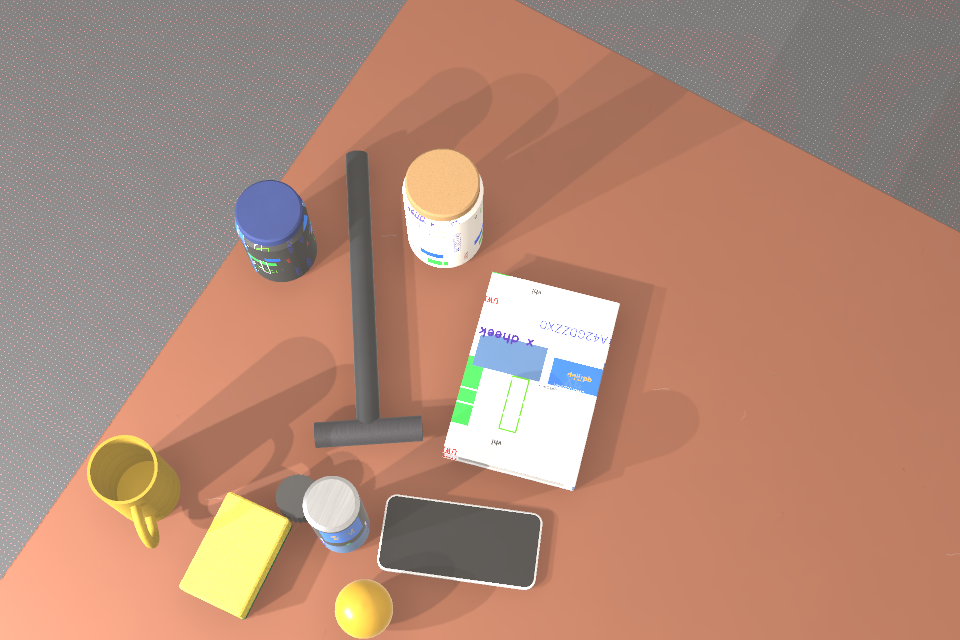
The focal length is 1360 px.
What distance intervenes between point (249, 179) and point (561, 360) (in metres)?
1.177

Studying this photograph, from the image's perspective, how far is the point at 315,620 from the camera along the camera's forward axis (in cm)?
135.5

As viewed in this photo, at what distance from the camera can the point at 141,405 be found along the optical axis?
1.423 meters

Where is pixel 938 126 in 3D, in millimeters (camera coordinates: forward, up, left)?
(2480, 352, -834)

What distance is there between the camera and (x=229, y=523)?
4.435 feet

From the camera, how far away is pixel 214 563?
1340mm

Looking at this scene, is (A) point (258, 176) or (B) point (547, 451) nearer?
(B) point (547, 451)

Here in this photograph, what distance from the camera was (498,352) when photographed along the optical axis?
142.0cm

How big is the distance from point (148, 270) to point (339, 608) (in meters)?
1.218

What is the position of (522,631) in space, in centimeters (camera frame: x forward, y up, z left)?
(135.2, -30.9, -4.2)

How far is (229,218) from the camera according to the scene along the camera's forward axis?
2.418 meters

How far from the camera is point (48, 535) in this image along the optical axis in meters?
1.380

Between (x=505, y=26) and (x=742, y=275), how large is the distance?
0.396 metres

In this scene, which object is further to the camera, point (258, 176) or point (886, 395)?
point (258, 176)

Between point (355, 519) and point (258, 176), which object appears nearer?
point (355, 519)

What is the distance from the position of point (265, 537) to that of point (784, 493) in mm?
528

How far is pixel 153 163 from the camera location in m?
2.451
